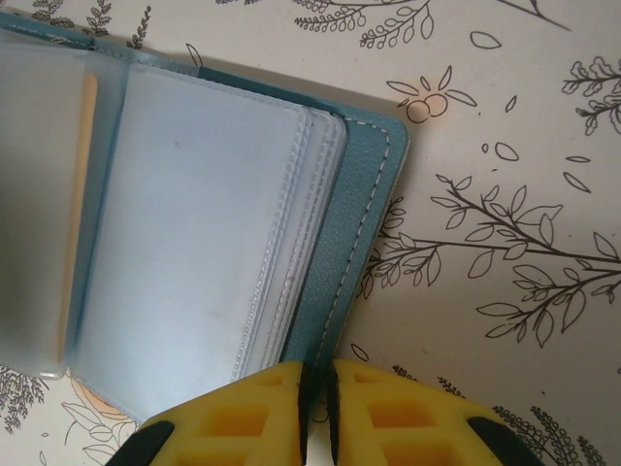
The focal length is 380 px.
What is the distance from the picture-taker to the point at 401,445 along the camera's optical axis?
2.28 inches

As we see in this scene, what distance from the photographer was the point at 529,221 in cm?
7.6

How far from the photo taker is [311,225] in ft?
0.273

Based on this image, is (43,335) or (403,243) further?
(43,335)

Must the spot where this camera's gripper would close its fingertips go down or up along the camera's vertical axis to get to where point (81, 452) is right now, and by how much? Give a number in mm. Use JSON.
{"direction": "down", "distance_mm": 42}

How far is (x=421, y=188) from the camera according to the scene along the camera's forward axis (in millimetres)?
84

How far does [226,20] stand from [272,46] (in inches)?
0.65

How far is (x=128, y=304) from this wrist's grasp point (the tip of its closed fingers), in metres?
0.055

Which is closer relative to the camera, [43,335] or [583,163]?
[583,163]

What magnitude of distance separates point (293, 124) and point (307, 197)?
1.6 centimetres

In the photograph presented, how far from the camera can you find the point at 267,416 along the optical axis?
6.7cm

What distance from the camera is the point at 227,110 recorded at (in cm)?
8.7

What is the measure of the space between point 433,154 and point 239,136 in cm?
4.3

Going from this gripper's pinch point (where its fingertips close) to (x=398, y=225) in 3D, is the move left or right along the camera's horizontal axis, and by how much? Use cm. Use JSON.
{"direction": "right", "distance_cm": 1.8}

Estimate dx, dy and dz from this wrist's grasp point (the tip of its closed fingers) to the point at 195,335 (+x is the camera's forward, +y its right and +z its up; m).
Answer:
(0.002, -0.031, 0.010)

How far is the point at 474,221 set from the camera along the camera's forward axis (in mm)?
80

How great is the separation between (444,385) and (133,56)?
4.85 inches

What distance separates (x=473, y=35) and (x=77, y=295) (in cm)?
12.4

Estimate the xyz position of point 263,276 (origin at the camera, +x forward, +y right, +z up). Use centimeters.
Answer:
(8.7, -1.1, -1.0)

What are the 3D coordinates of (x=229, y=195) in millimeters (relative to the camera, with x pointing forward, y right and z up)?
(88, -19, 9)

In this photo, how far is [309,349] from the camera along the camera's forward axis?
8.9cm

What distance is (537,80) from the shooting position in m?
0.075

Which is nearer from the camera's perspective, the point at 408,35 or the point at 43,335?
the point at 408,35

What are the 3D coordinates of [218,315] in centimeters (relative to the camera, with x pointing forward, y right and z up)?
(9.2, -2.3, -2.0)

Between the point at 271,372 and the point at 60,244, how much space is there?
7.2 cm
